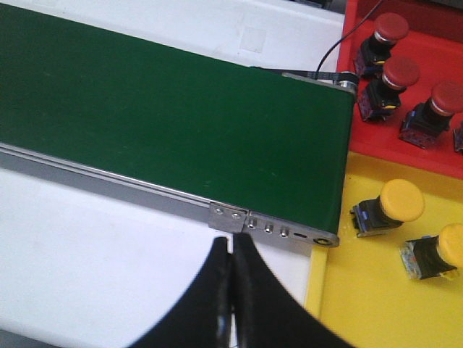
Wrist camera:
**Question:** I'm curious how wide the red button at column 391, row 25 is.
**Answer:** about 37 mm

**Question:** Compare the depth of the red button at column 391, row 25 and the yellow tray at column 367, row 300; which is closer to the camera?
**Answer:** the yellow tray

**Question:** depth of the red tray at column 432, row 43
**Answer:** about 494 mm

